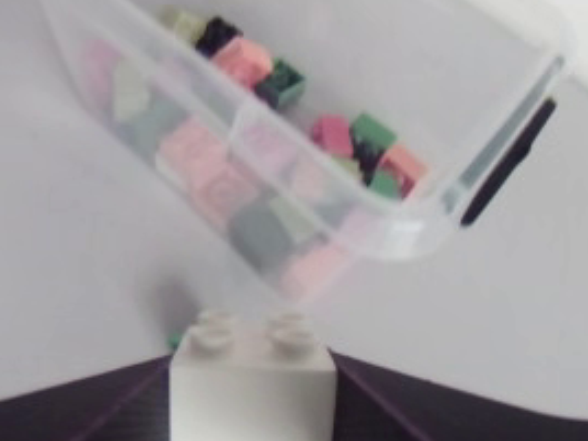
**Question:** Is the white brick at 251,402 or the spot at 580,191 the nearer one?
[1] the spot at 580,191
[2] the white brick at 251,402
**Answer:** 2

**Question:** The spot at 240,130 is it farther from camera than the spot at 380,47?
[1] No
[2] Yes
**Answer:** 1

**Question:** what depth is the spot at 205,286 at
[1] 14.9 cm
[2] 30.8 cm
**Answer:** 2

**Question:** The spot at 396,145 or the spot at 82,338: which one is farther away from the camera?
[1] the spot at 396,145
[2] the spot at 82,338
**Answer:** 1

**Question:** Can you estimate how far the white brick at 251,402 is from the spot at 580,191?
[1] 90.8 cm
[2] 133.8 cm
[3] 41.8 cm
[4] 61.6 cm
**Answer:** 3

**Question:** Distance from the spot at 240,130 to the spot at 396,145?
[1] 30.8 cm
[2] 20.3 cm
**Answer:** 2

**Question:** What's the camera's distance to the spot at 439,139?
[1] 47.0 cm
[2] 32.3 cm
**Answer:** 2

